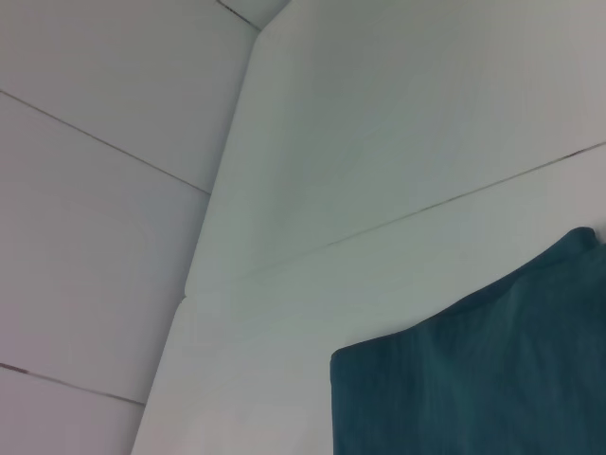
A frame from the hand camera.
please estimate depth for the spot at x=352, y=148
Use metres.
approx. 0.690 m
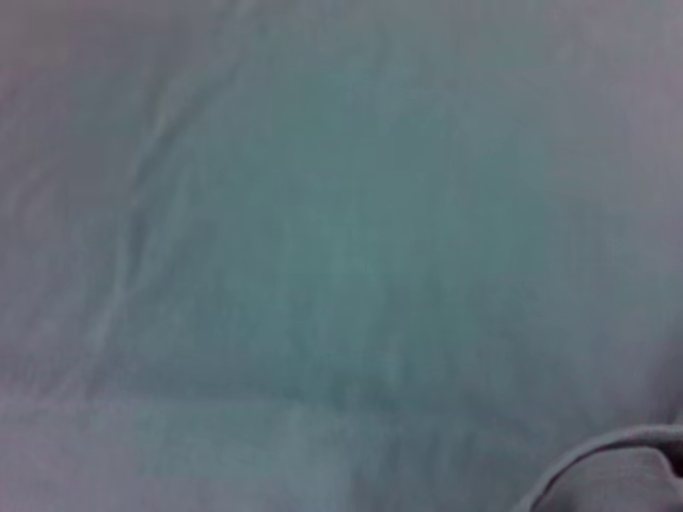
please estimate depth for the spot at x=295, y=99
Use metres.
approx. 0.317 m
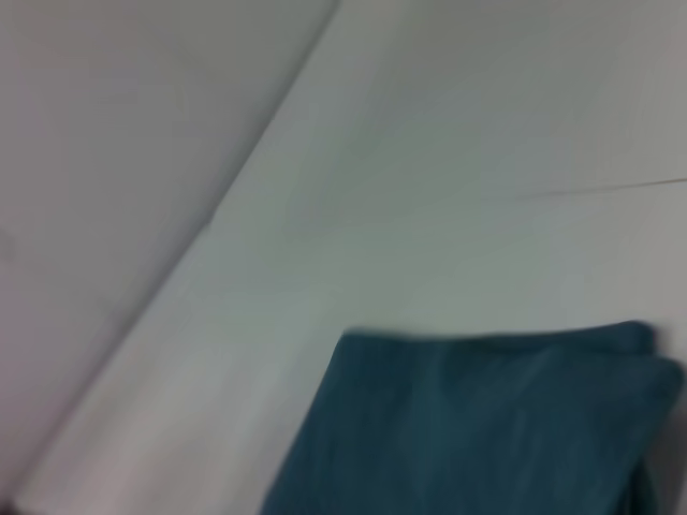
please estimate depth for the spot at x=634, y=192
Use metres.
approx. 0.450 m
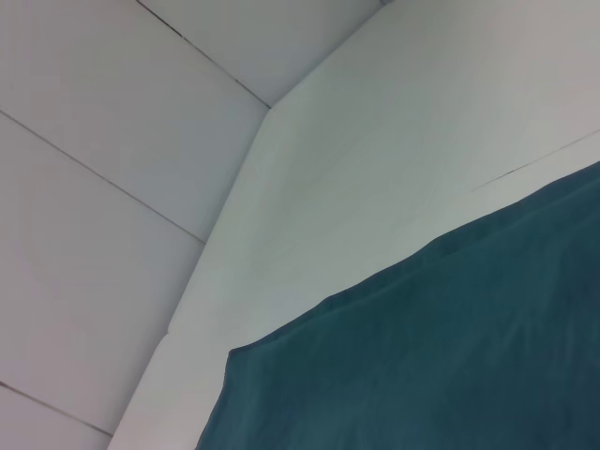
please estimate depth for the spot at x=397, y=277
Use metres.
approx. 0.510 m
